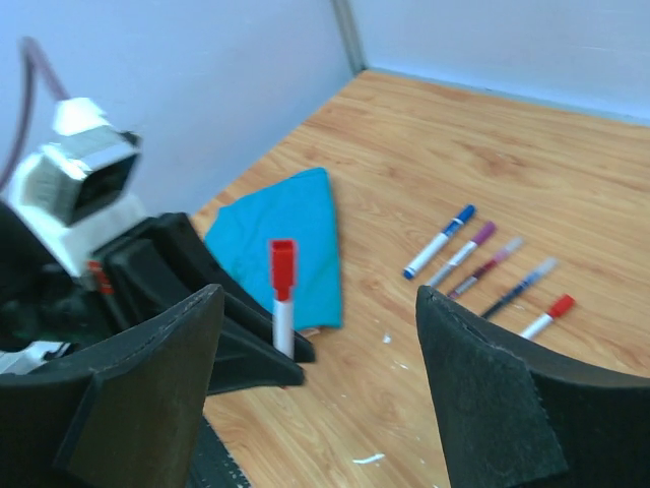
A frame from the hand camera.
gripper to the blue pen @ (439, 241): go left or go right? right
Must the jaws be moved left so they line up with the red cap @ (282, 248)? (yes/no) yes
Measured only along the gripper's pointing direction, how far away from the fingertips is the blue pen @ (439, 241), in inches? 10.6 inches
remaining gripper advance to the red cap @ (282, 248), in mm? 41 millimeters
